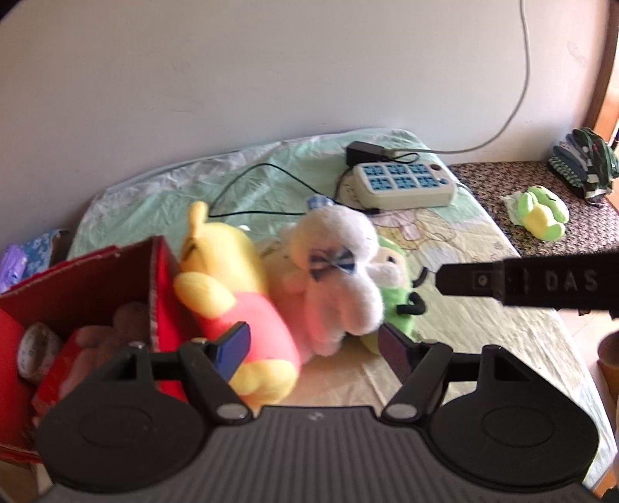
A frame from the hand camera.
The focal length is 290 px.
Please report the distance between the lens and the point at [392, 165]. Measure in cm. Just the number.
46.4
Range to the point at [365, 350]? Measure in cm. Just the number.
29.5
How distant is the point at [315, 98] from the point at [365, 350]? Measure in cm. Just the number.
49.3
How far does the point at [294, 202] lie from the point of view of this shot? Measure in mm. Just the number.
453
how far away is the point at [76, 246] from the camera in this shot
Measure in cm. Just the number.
40.6
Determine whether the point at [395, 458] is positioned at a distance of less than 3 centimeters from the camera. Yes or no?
No
